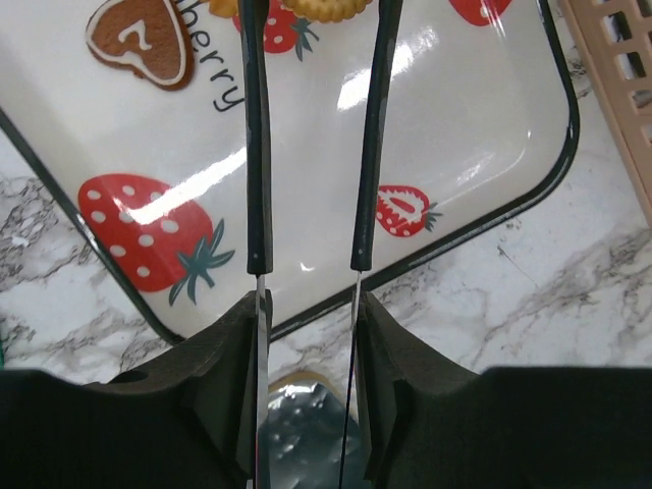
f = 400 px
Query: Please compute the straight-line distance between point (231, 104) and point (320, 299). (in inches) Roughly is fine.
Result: 5 in.
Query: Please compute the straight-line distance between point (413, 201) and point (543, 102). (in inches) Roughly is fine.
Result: 4 in.
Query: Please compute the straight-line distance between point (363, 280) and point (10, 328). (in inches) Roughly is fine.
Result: 8 in.
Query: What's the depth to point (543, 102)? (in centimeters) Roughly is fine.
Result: 22 cm.
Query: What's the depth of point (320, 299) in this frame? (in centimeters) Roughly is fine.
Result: 24 cm.
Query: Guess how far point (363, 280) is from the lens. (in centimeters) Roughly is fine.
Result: 23 cm.
